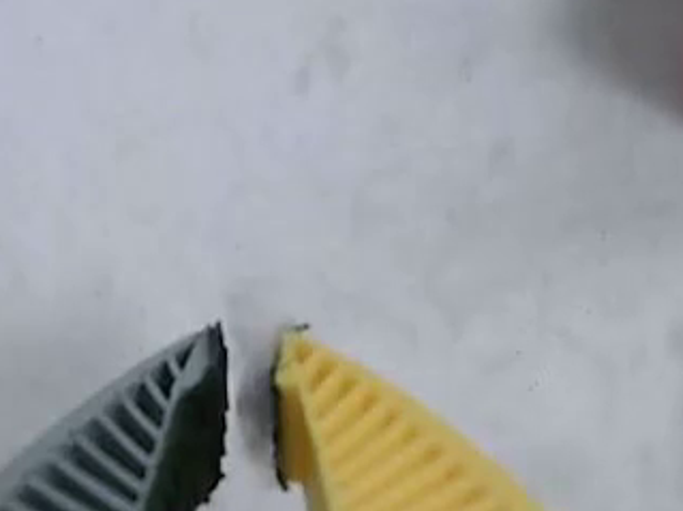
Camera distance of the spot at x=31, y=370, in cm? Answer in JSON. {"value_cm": 18.8}
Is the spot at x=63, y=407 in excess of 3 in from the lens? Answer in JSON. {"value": true}
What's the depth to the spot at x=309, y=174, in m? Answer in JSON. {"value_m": 0.212}
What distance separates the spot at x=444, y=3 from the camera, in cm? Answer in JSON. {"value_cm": 23.7}
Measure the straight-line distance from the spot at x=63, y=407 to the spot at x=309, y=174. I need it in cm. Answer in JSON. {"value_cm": 7.1}
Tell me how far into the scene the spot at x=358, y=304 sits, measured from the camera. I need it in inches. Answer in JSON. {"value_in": 7.8}
